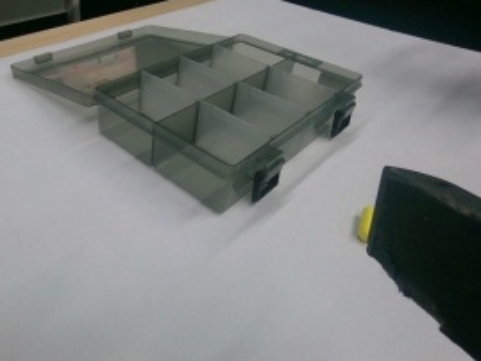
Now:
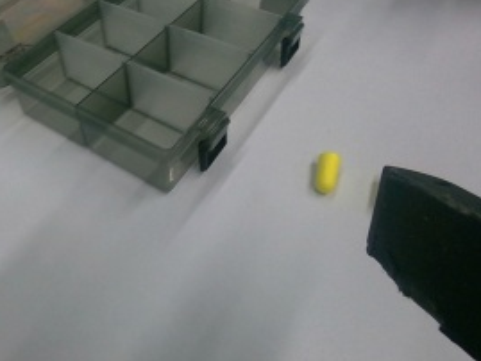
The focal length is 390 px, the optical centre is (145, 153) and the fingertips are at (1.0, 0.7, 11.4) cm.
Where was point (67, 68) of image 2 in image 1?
[142, 106]
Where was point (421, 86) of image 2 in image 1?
[462, 174]
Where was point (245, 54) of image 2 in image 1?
[304, 112]
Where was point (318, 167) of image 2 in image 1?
[360, 219]
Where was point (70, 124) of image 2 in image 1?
[143, 144]
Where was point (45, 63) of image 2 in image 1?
[127, 95]
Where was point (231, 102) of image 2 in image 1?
[287, 147]
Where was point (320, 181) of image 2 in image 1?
[361, 230]
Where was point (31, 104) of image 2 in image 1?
[111, 124]
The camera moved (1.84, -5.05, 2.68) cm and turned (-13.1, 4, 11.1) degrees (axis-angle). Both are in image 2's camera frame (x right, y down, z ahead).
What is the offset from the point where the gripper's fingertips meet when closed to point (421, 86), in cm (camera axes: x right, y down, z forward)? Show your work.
Match in image 1: (462, 174)
Lens distortion: small
Without the rotation = (462, 174) rotated by (13.1, -4, -11.1) degrees = (418, 28)
Parallax in y = 28 − 86 = -58 px
Pixels from centre = 28 − 153 = -125 px
Depth = (focal length × move down − pixels from centre × move ahead) ÷ parallax = (390 × (-5.05) − (-125) × 2.68) ÷ (-58) = (-1969.5 − (-335)) ÷ (-58) = -1634.5 ÷ (-58) = 28.2 cm
Right of the camera ≈ 20.2 cm
Down from the camera ≈ -5.0 cm
Offset = (right, down, depth) − fingertips = (20.2, -5.0, 28.2) − (1.0, 0.7, 11.4) = (19.2, -5.7, 16.8) cm
Between the fingers? no
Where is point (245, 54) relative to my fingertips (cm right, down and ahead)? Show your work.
Match in image 1: (304, 112)
Lens distortion: small
Without the rotation = (304, 112) rotated by (13.1, -4, -11.1) degrees = (262, -8)
Parallax in y = -8 − 54 = -62 px
Pixels from centre = -8 − 153 = -161 px
Depth = (focal length × move down − pixels from centre × move ahead) ÷ parallax = (390 × (-5.05) − (-161) × 2.68) ÷ (-62) = (-1969.5 − (-431.48)) ÷ (-62) = -1538.02 ÷ (-62) = 24.8 cm
Right of the camera = (x − centre x) × depth ÷ focal length = (245 − 145) × 24.8 ÷ 390 = 6.4 cm
Down from the camera = (y − centre y) × depth ÷ focal length = (54 − 153) × 24.8 ÷ 390 = -6.3 cm
Offset = (right, down, depth) − fingertips = (6.4, -6.3, 24.8) − (1.0, 0.7, 11.4) = (5.4, -7.0, 13.4) cm
Between the fingers? no
